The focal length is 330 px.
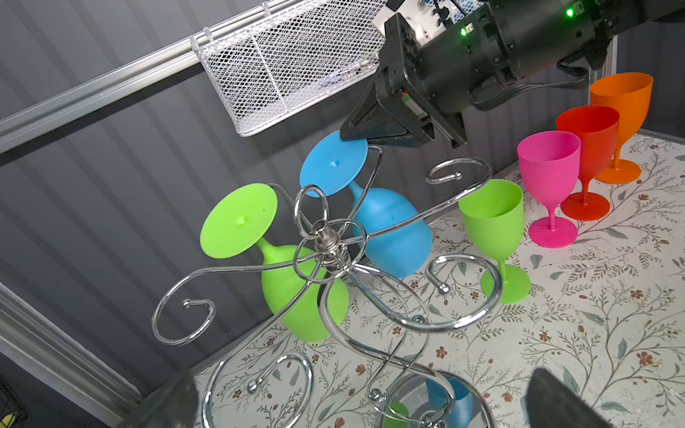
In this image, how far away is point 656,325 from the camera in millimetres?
405

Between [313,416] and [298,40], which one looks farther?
[313,416]

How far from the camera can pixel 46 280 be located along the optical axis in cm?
54.4

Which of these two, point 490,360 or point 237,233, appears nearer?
point 237,233

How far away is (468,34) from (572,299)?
42.1cm

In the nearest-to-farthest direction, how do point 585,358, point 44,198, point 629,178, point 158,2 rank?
point 585,358 < point 158,2 < point 44,198 < point 629,178

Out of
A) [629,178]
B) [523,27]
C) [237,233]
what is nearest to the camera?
[523,27]

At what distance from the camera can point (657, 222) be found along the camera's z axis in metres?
0.502

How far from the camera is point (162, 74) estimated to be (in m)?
0.457

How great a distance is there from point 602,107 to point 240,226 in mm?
565

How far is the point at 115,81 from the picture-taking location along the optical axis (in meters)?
0.444

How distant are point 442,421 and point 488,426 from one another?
0.173ft

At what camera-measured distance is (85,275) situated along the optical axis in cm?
56.1

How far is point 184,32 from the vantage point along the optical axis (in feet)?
1.529

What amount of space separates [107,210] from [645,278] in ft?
2.614

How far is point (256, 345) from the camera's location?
0.648m

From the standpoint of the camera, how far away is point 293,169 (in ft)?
1.984

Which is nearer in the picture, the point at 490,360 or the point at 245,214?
the point at 245,214

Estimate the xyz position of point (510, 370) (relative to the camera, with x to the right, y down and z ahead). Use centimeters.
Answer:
(22.4, 19.4, 43.8)

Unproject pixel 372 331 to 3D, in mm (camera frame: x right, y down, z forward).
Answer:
(53, 185, 570)

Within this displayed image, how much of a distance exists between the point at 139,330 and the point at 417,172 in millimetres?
600

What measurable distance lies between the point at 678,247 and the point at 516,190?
26.5cm

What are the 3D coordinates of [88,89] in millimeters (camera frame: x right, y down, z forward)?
(-324, -151, 439)
